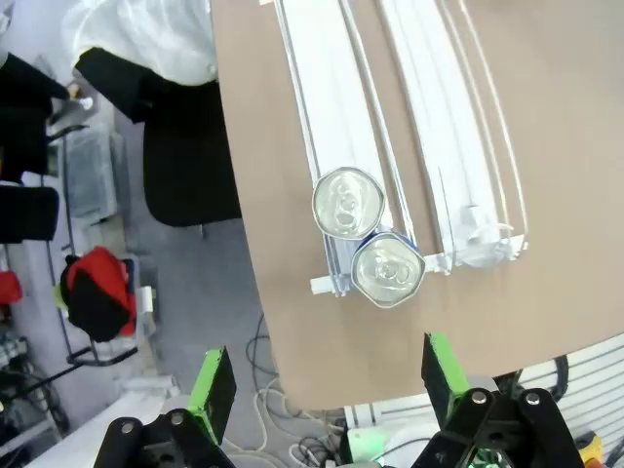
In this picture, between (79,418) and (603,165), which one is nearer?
(603,165)

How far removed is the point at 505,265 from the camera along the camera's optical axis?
1.190 ft

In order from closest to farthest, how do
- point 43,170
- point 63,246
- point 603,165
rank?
point 603,165, point 43,170, point 63,246

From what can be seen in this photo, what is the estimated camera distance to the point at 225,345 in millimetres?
1391

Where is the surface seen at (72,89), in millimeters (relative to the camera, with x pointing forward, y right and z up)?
(1383, -1215, 763)

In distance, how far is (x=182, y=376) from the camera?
143.7cm

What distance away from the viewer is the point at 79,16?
61.2cm

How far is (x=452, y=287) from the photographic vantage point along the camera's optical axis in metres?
0.375

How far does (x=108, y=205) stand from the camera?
126.6 cm

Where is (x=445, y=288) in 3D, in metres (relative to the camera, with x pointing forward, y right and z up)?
(0.377, 0.148, -0.054)

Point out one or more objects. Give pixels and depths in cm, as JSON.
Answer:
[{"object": "dispenser", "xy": [438, 146], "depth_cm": 36.1}]

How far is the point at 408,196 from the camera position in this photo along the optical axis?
37.2 centimetres

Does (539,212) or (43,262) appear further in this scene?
(43,262)

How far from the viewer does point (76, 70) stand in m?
0.673

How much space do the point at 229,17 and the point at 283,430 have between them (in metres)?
1.487

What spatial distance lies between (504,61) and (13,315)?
2668mm

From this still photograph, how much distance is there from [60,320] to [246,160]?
152.9 centimetres

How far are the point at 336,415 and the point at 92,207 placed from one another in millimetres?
1334
